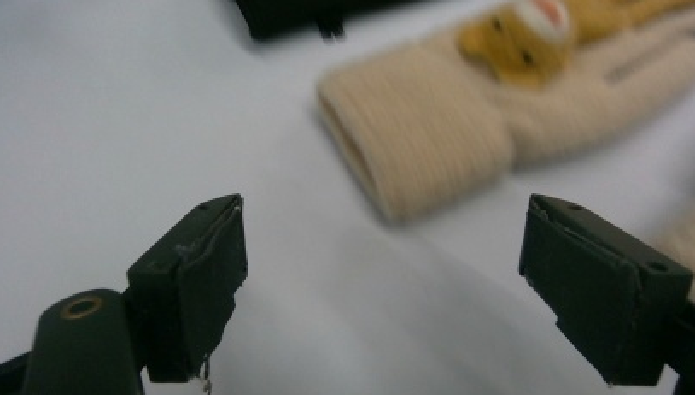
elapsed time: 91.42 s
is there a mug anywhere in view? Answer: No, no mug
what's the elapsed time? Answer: The elapsed time is 91.42 s.
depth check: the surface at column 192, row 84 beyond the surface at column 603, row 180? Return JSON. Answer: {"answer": true}
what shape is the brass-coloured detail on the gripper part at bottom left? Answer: Round ring
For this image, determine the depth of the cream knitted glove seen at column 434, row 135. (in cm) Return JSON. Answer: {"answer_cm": 13.5}
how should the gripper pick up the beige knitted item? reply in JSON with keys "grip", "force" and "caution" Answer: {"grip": "pinch the ribbed cuff between the jaws", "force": "light", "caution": "avoid snagging the knit on the rough jaw edges"}
